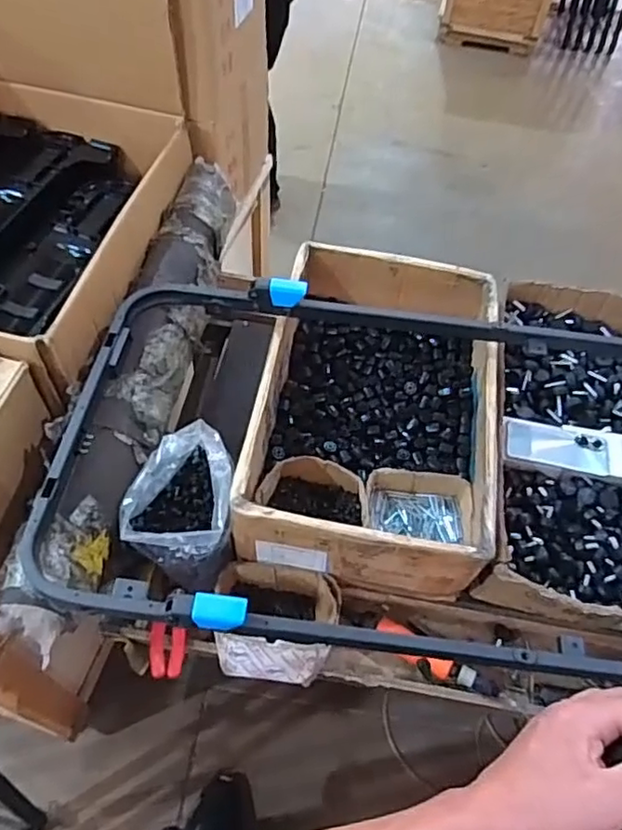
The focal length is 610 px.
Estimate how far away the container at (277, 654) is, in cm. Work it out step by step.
Endpoints: (216, 591), (340, 591)
True size ≈ 17.4 cm
Size in the image = 340 - 216 = 124 px
Distance from the camera = focal length * true size / size in the image = 610 * 17.4 / 124 = 85.6 cm
